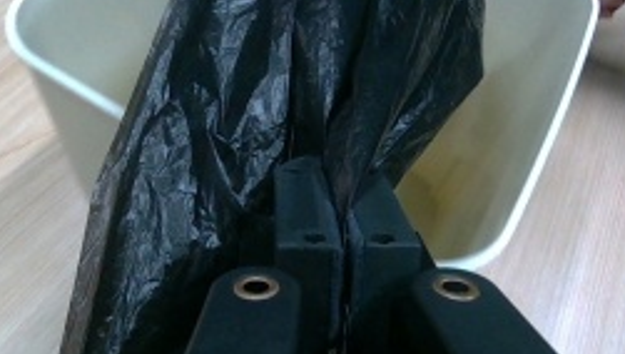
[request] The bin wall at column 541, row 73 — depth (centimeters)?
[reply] 21.7 centimeters
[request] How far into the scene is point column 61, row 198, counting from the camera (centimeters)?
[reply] 27.9 centimeters
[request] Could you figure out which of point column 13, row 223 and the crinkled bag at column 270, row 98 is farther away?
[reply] Point column 13, row 223
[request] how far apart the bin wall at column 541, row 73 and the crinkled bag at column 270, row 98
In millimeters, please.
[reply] 144 millimeters
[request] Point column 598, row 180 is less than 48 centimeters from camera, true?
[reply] Yes
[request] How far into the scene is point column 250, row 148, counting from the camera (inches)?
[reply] 4.3 inches
